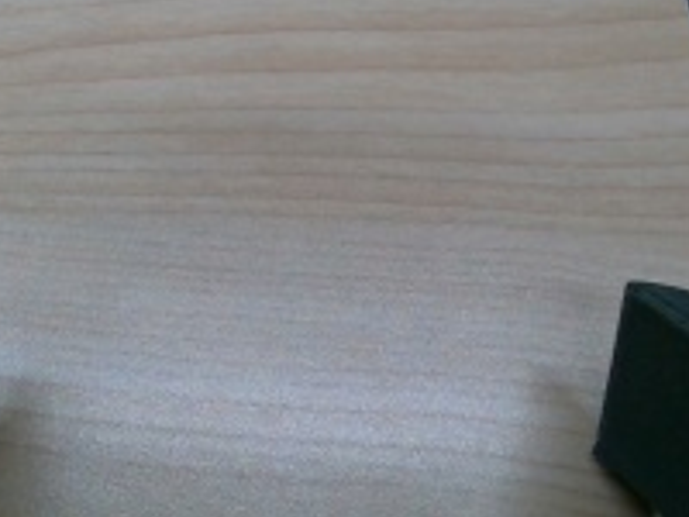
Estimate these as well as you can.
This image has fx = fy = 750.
What's the depth to pixel column 105, row 84 (mm)?
127 mm.
How far apart are pixel column 105, row 84 and pixel column 156, row 504 in real space, point to point (mm)?
73 mm.
Could you estimate how far pixel column 528, row 215 is from the camera (mm)?
125 mm.
